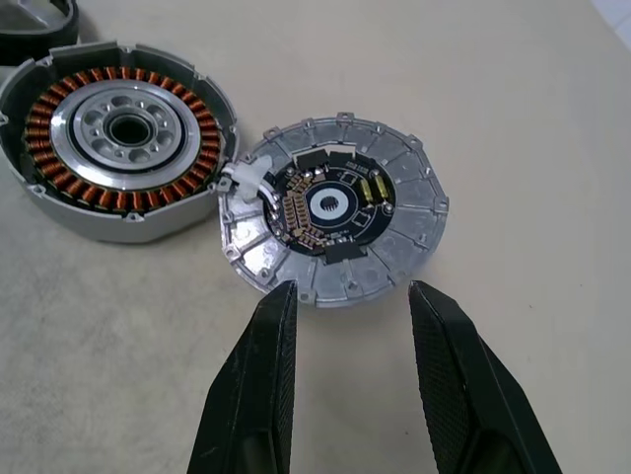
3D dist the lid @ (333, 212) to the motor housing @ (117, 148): 0.091 metres.
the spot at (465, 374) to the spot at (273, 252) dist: 0.085 metres.
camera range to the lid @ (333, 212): 0.151 metres.
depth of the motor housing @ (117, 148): 0.157 metres.
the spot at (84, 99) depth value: 0.162 metres.
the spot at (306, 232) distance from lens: 0.146 metres.
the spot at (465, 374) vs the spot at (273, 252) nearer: The spot at (465, 374).
